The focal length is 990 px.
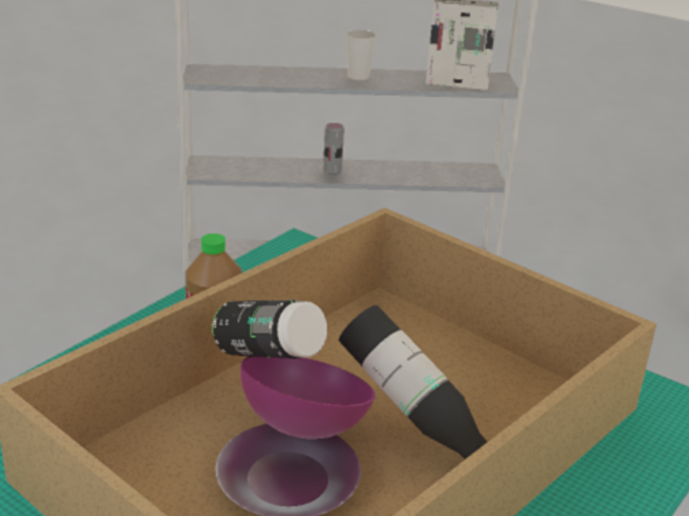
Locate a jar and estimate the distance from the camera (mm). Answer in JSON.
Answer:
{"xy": [269, 328], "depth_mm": 1014}

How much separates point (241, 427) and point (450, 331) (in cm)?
33.8

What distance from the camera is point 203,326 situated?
45.16 inches

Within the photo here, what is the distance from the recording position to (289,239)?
1.52 m

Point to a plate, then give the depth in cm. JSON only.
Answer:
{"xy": [287, 473], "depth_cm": 104.6}

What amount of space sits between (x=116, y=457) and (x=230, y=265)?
269 millimetres

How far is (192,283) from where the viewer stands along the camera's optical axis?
3.881ft

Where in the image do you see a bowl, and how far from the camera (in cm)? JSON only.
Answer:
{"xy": [306, 387], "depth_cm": 113.3}

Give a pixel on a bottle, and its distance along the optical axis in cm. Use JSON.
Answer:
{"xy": [412, 381], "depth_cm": 105.4}

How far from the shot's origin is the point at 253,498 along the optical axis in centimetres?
100.3

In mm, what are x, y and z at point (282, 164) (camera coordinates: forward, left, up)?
(2760, 174, 261)

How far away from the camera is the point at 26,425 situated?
0.93 metres

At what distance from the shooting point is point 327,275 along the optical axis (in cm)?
129.6

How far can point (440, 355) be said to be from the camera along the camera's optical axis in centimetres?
126.2

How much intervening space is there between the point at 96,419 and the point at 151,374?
0.262 ft

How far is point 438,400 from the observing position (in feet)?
3.43

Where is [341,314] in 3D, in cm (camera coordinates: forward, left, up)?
(133.4, 0.5, -7.6)
